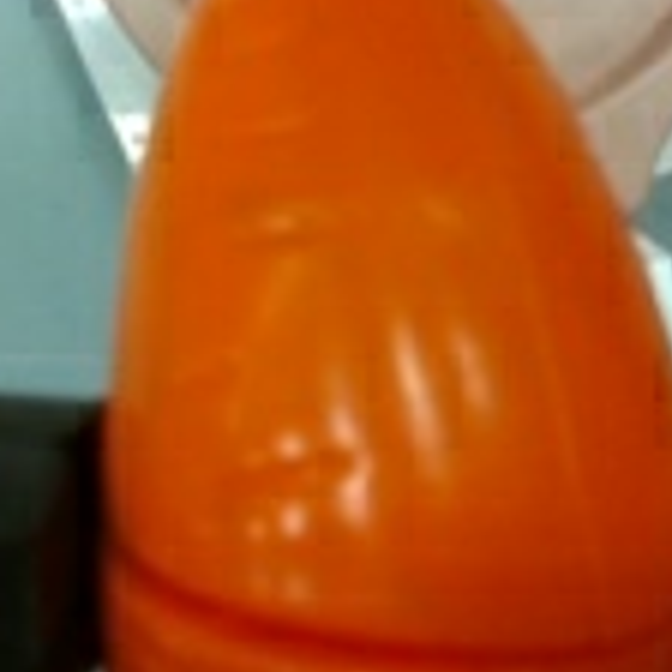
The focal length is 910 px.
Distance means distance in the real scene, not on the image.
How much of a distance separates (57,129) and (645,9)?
124 millimetres

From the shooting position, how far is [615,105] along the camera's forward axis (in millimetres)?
164

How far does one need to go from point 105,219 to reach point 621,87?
11.5 centimetres

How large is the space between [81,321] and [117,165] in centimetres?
3.8

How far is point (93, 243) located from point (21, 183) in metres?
0.020

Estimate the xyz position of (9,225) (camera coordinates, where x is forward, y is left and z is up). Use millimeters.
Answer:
(211, 74, 25)

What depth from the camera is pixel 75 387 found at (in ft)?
0.725

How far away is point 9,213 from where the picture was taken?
210 mm

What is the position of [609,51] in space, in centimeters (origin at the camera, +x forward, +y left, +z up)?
(17.0, -5.1, 5.3)

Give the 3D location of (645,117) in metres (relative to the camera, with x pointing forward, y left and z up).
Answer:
(0.165, -0.056, 0.040)

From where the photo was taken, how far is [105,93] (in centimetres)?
18.3

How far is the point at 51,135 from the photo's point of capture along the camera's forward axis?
0.205 meters

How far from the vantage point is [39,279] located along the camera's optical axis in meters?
0.215

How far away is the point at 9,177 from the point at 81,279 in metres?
0.027

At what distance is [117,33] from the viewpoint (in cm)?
18.0

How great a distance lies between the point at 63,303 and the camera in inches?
8.57

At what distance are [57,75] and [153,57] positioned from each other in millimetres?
55

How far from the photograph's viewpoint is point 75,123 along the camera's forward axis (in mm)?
204
